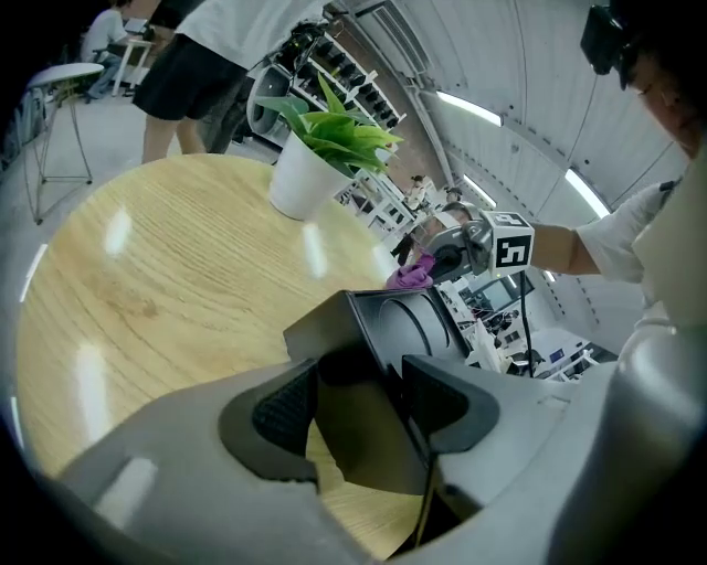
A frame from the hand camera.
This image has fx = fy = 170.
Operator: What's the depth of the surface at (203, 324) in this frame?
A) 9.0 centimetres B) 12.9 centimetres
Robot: A)
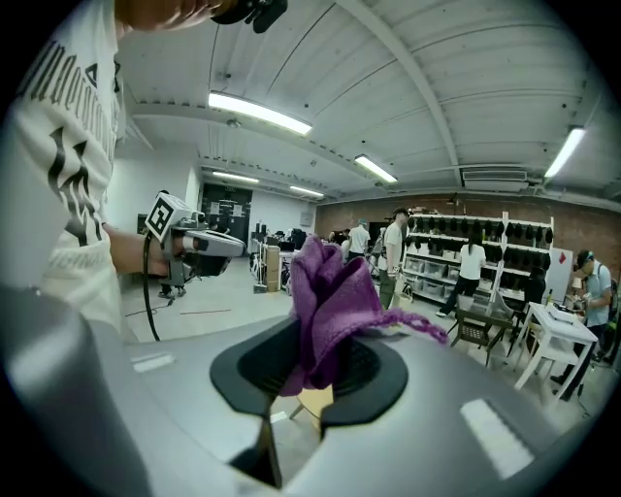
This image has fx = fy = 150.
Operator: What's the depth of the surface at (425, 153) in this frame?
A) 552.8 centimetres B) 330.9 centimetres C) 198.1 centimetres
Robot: C)
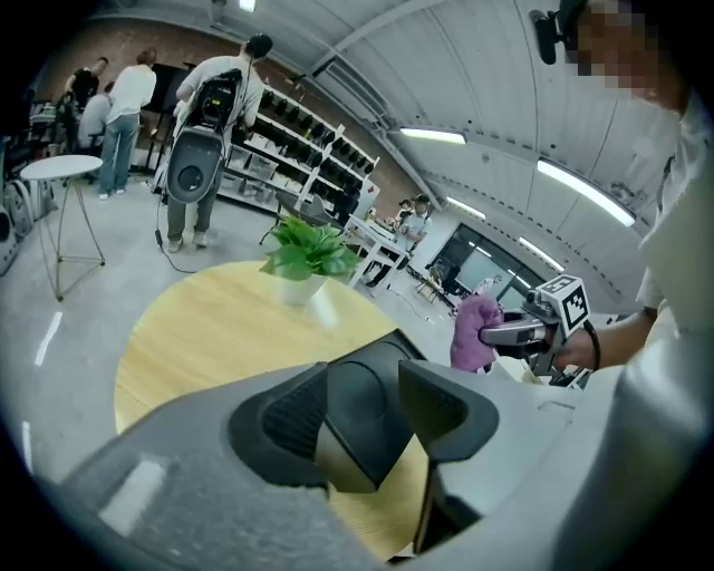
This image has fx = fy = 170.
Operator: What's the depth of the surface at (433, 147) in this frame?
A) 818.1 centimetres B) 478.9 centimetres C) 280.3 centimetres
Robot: C)
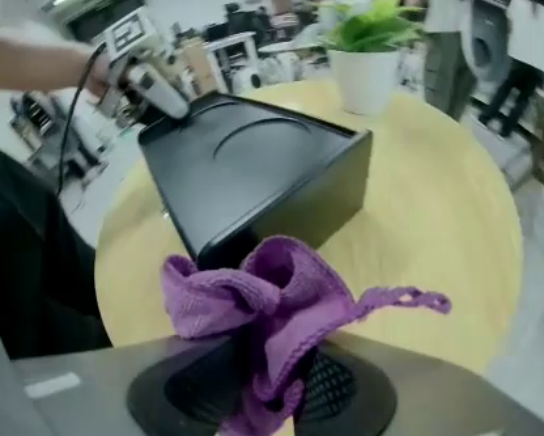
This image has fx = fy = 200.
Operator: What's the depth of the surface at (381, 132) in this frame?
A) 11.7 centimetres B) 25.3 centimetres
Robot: B)
